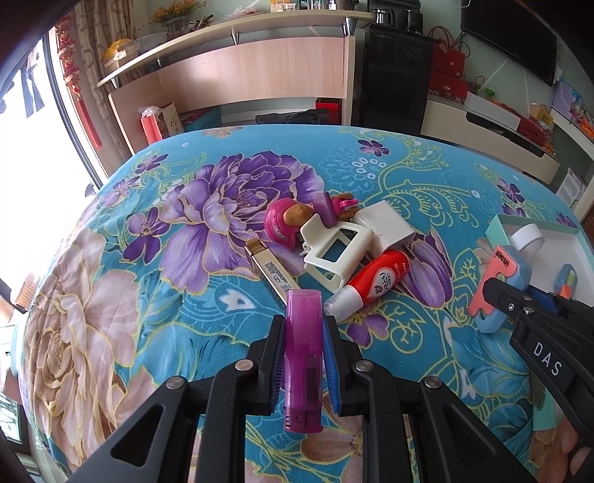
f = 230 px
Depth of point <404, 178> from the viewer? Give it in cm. Roughly 24.7 centimeters
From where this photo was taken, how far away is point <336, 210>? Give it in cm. Roughly 17.9 centimeters
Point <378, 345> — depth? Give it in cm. Roughly 14.6 centimeters
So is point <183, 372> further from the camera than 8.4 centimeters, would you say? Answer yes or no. Yes
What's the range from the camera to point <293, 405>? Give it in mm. Roughly 98 millimeters
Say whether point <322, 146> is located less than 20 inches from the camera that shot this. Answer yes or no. Yes
